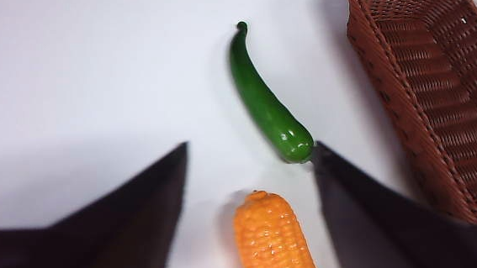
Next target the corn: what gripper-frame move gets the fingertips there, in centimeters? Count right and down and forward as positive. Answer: (1, 12, 9)
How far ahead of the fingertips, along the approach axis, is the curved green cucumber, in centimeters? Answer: 20
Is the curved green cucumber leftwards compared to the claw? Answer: no
